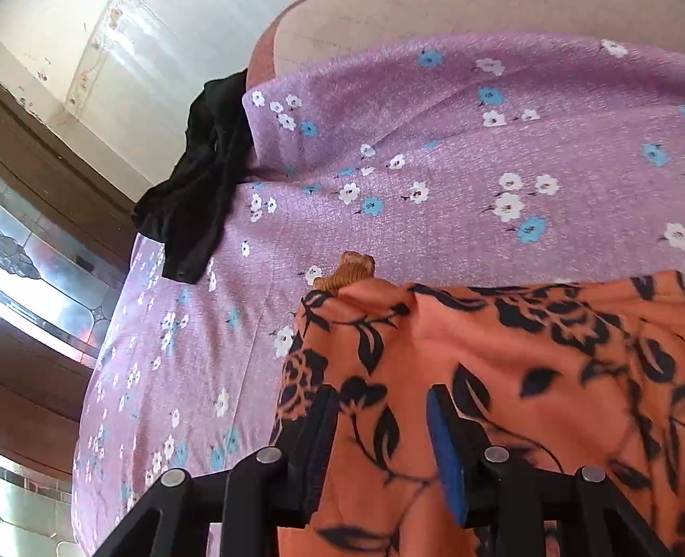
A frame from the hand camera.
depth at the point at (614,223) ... 0.158 m.
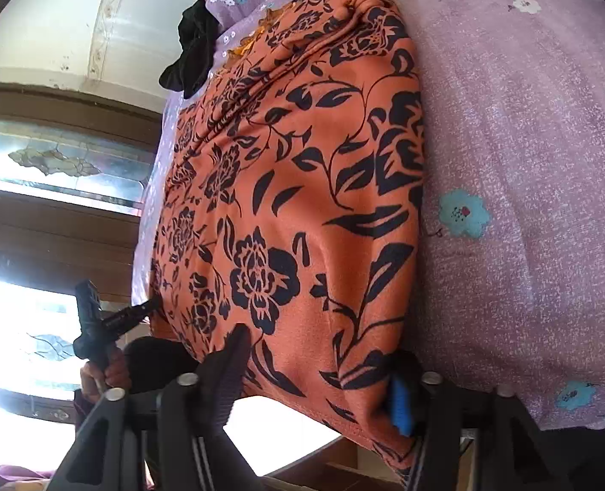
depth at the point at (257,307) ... 0.155 m.
